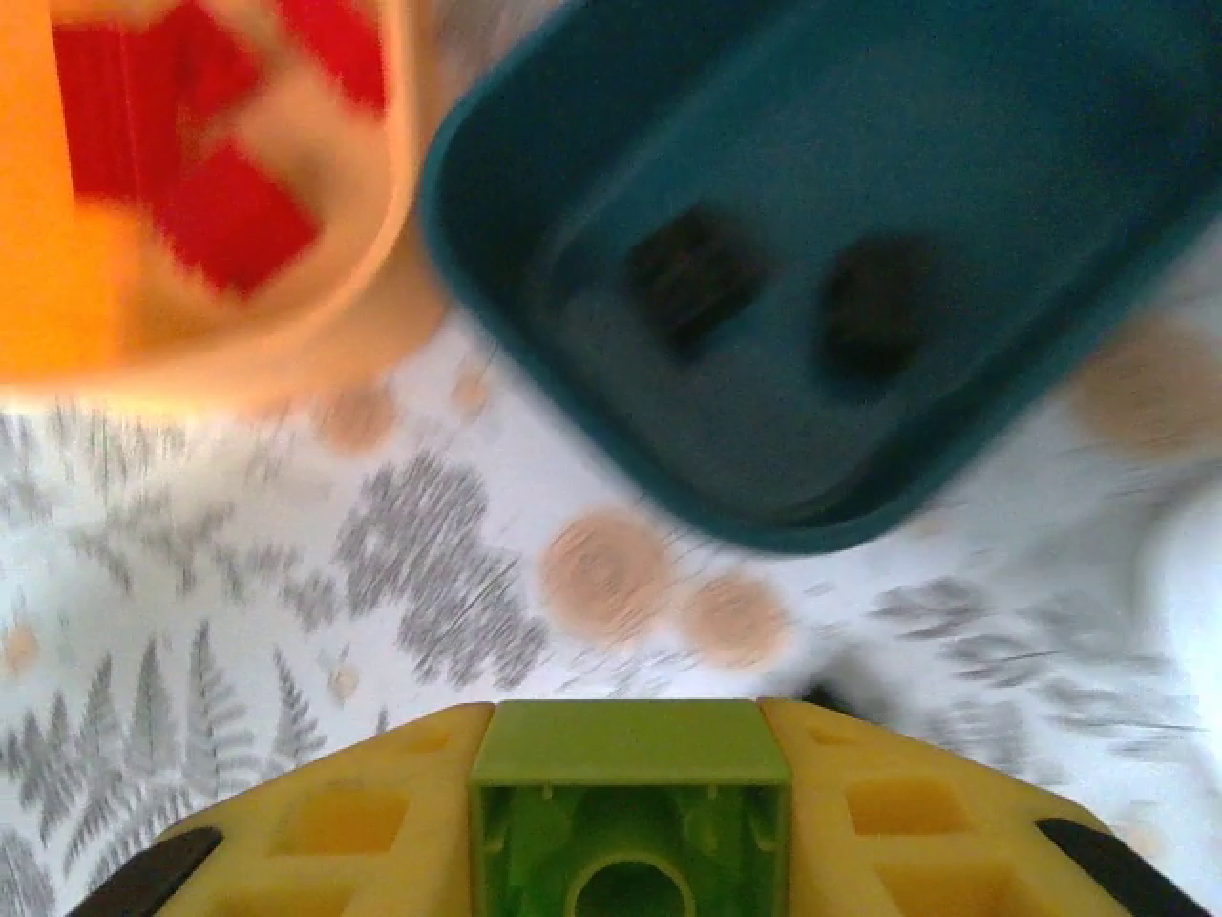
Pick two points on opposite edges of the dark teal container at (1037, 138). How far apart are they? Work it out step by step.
Real size ≈ 16.9 cm
Edge pixels: (443, 276), (1156, 276)
Size in pixels = 1156 − 443 = 713 px
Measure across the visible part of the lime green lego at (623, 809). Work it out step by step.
Real size ≈ 2.9 cm
Edge pixels: (472, 809), (787, 809)
Size in pixels = 787 − 472 = 315 px
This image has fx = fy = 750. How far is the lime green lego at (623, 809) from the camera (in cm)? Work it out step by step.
Distance from the camera = focal length × real size / size in pixels = 750 × 2.9 / 315 = 6.9 cm
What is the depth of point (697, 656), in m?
0.227
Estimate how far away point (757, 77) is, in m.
0.265
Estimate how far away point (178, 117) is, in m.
0.276
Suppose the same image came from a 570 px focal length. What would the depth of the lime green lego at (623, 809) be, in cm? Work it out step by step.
Distance from the camera = focal length × real size / size in pixels = 570 × 2.9 / 315 = 5.2 cm
